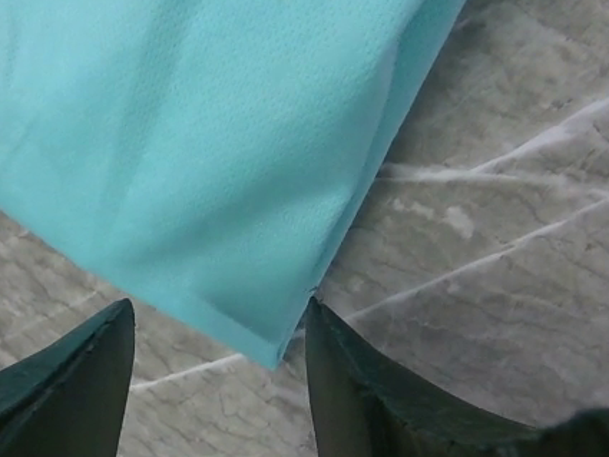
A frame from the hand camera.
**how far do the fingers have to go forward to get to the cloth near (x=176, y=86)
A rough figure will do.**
3 centimeters

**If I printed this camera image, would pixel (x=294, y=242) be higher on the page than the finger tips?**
yes

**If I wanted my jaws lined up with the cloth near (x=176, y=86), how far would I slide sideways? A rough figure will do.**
left 1 centimeter

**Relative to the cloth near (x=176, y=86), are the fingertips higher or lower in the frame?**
lower

